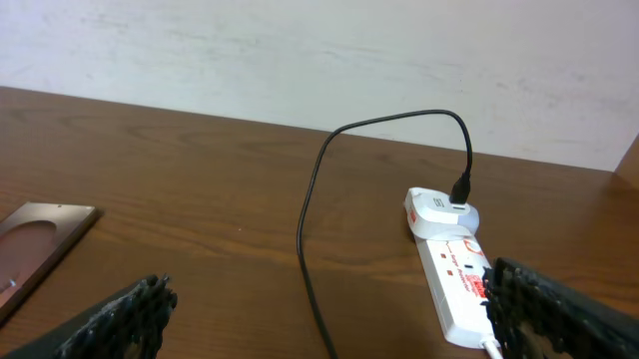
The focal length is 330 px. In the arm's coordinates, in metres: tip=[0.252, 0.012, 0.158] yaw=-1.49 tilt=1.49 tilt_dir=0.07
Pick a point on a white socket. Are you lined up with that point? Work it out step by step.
White socket: pixel (454, 274)
Where the gripper would land if it went straight down: below the image
Offset right in the image: about 0.146 m
Offset up in the image: about 0.156 m
Image right, in the arm's axes = (cos(yaw), sin(yaw)) = (cos(-1.49), sin(-1.49)) = (0.081, -0.997)
Image up, in the arm's axes = (-sin(yaw), cos(yaw)) = (0.997, 0.081)
Move = offset right * image right + offset up * image up = 0.146 * (0.081, -0.997) + 0.156 * (0.997, 0.081) = (0.167, -0.133) m
Goal = tip + move = (0.252, 0.012) + (0.167, -0.133) = (0.419, -0.121) m
Distance to move = sqrt(0.167^2 + (-0.133)^2) = 0.213 m
Lined up (within 0.02 m)? 0.213 >= 0.02, so no
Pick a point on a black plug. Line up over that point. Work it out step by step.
Black plug: pixel (461, 187)
Where the gripper would land if it went straight down: below the image
Offset right in the image: about 0.163 m
Offset up in the image: about 0.229 m
Image right, in the arm's axes = (cos(yaw), sin(yaw)) = (cos(-1.49), sin(-1.49)) = (0.081, -0.997)
Image up, in the arm's axes = (-sin(yaw), cos(yaw)) = (0.997, 0.081)
Move = offset right * image right + offset up * image up = 0.163 * (0.081, -0.997) + 0.229 * (0.997, 0.081) = (0.242, -0.144) m
Goal = tip + move = (0.252, 0.012) + (0.242, -0.144) = (0.494, -0.132) m
Distance to move = sqrt(0.242^2 + (-0.144)^2) = 0.282 m
Lined up already (within 0.02 m)? 0.282 >= 0.02, so no
